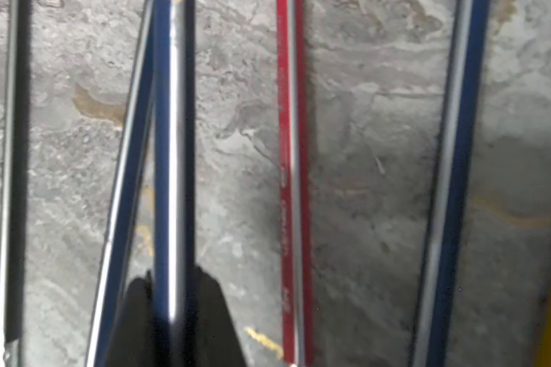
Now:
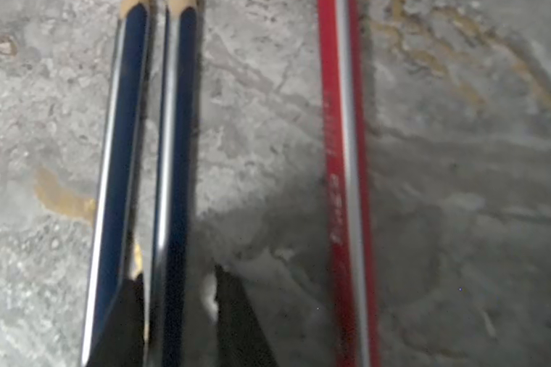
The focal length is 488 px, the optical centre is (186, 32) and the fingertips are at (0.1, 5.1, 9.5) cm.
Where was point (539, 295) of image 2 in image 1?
[412, 144]
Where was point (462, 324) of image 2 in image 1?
[364, 168]
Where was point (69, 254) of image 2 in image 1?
[96, 145]
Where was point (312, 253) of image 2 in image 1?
[268, 130]
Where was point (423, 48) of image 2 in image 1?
out of view
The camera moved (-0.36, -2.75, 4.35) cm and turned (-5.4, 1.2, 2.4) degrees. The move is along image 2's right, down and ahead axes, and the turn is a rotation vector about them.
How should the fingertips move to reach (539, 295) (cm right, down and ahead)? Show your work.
Same point in image 1: (412, 144)
Lens distortion: small
With the camera's turn undone = (412, 144) rotated by (5.4, -1.2, -2.4) degrees = (400, 87)
Shift in y = 87 − 295 = -208 px
Pixels from centre = 87 − 32 = 55 px
Depth = (focal length × move down − pixels from centre × move ahead) ÷ shift = (488 × (-2.75) − 55 × 4.35) ÷ (-208) = (-1342 − 239.25) ÷ (-208) = -1581.25 ÷ (-208) = 7.6 cm
Right of the camera ≈ 5.5 cm
Down from the camera ≈ 3.8 cm
Offset = (right, down, depth) − fingertips = (5.5, 3.8, 7.6) − (0.1, 5.1, 9.5) = (5.4, -1.3, -1.9) cm
Would closing now pinch that exact spot? no
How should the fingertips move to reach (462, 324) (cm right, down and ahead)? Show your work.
Same point in image 1: (364, 168)
Lens distortion: small
With the camera's turn undone = (364, 168) rotated by (5.4, -1.2, -2.4) degrees = (353, 112)
Shift in y = 112 − 324 = -212 px
Pixels from centre = 112 − 32 = 80 px
Depth = (focal length × move down − pixels from centre × move ahead) ÷ shift = (488 × (-2.75) − 80 × 4.35) ÷ (-212) = (-1342 − 348) ÷ (-212) = -1690 ÷ (-212) = 8.0 cm
Right of the camera ≈ 4.5 cm
Down from the camera ≈ 4.5 cm
Offset = (right, down, depth) − fingertips = (4.5, 4.5, 8.0) − (0.1, 5.1, 9.5) = (4.4, -0.6, -1.5) cm
Would closing now pinch that exact spot? maybe
